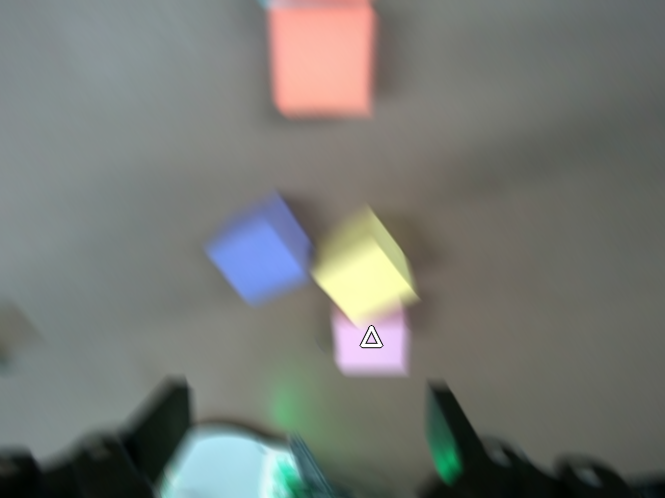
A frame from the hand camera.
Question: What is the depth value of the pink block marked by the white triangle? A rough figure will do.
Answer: 36 cm.

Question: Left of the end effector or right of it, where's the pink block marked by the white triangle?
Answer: Right.

